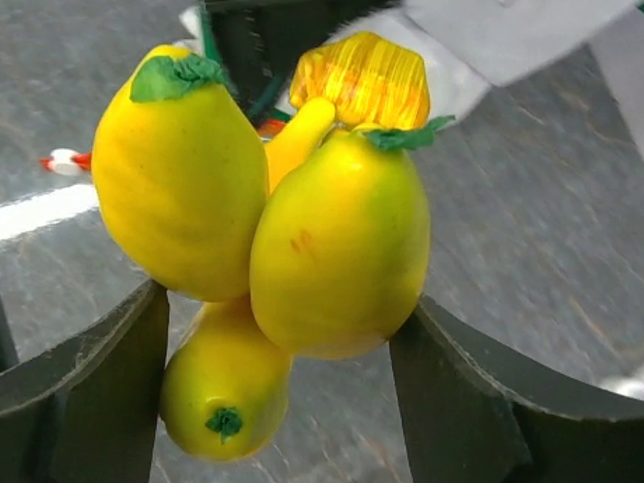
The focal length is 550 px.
1. Find the distance between the spot at <612, 181> and the camera. Round it.
approx. 65 cm
2. Which lies at a shorter distance from the camera: the spot at <279, 84> or the spot at <368, 74>?
the spot at <368, 74>
3. How far away does the spot at <413, 244> sit from the point where this was shot? Round it.
approx. 11 cm
4. As seen in the photo, which lies farther from the camera: the spot at <629, 276> or the spot at <360, 90>?
the spot at <629, 276>
5. The spot at <620, 23> closer than 31 cm to the lens? Reply YES or NO.
NO
